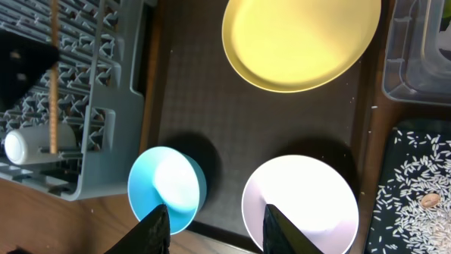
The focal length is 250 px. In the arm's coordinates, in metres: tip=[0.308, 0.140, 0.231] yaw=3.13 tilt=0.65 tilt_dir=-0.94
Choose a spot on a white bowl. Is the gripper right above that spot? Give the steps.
White bowl: at (295, 183)
Spot straight below the gripper: (290, 177)
Error right in the image ≈ 0.004 m
Error up in the image ≈ -0.006 m
Image right, in the arm's axes = (cos(yaw), sin(yaw)) = (cos(3.13), sin(3.13)) = (-1.000, 0.012)
Image up, in the arm's axes = (-sin(yaw), cos(yaw)) = (-0.012, -1.000)
Move = error right × image right + error up × image up = 0.004 × (-1.000, 0.012) + (-0.006) × (-0.012, -1.000) = (-0.004, 0.006) m
Goal = tip + move = (0.308, 0.140) + (-0.004, 0.006) = (0.304, 0.146) m
Distance to move = √((-0.004)² + 0.006²) = 0.007 m
Lined up (within 0.02 m)? 0.007 < 0.02, so yes
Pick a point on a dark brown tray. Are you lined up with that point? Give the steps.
Dark brown tray: at (234, 124)
Spot straight below the gripper: (290, 177)
Error right in the image ≈ -0.077 m
Error up in the image ≈ 0.069 m
Image right, in the arm's axes = (cos(yaw), sin(yaw)) = (cos(3.13), sin(3.13)) = (-1.000, 0.012)
Image up, in the arm's axes = (-sin(yaw), cos(yaw)) = (-0.012, -1.000)
Move = error right × image right + error up × image up = -0.077 × (-1.000, 0.012) + 0.069 × (-0.012, -1.000) = (0.076, -0.070) m
Goal = tip + move = (0.308, 0.140) + (0.076, -0.070) = (0.384, 0.070) m
Distance to move = √(0.076² + (-0.070)²) = 0.103 m
Lined up (within 0.02 m)? 0.103 ≥ 0.02, so no
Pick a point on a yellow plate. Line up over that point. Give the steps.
Yellow plate: at (295, 41)
Spot straight below the gripper: (290, 177)
Error right in the image ≈ 0.007 m
Error up in the image ≈ 0.173 m
Image right, in the arm's axes = (cos(yaw), sin(yaw)) = (cos(3.13), sin(3.13)) = (-1.000, 0.012)
Image up, in the arm's axes = (-sin(yaw), cos(yaw)) = (-0.012, -1.000)
Move = error right × image right + error up × image up = 0.007 × (-1.000, 0.012) + 0.173 × (-0.012, -1.000) = (-0.009, -0.173) m
Goal = tip + move = (0.308, 0.140) + (-0.009, -0.173) = (0.299, -0.033) m
Distance to move = √((-0.009)² + (-0.173)²) = 0.173 m
Lined up to begin with (within 0.02 m)? 0.173 ≥ 0.02, so no
